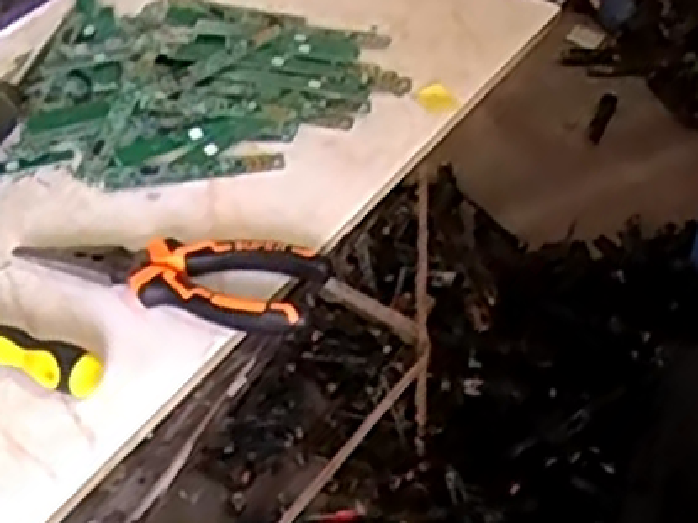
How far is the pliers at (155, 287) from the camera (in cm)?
53.4
